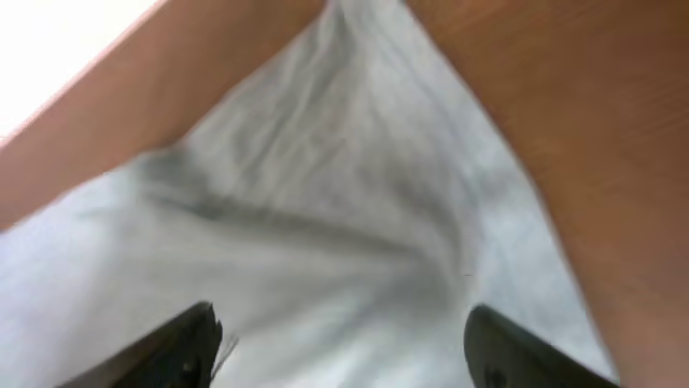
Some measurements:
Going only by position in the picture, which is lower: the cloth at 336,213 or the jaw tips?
the jaw tips
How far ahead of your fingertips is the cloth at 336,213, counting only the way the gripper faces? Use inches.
3.3 in
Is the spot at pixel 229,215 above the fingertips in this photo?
yes
